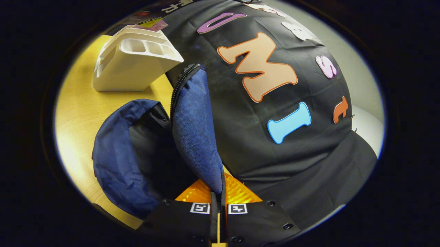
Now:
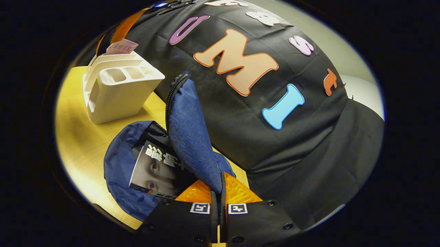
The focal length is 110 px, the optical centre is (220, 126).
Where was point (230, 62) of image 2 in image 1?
[252, 64]
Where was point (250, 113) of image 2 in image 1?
[256, 120]
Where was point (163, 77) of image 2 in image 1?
[181, 60]
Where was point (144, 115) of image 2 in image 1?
[149, 94]
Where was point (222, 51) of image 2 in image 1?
[248, 52]
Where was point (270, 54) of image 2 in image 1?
[293, 67]
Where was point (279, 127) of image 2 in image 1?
[279, 141]
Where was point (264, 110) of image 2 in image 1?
[270, 121]
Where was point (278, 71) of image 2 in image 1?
[295, 86]
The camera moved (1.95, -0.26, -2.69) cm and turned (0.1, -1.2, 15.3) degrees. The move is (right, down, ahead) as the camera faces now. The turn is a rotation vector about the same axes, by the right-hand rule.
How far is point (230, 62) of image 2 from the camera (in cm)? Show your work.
In image 1: (252, 64)
Lens distortion: too large to triangulate
Depth ≈ 46.4 cm
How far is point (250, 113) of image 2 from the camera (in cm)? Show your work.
In image 1: (256, 120)
Lens distortion: small
With the camera's turn undone = (256, 120) rotated by (-0.1, 1.2, -15.3) degrees = (256, 110)
Parallax in x = 256 - 250 = 6 px, too small to triangulate
Depth ≈ 56.9 cm
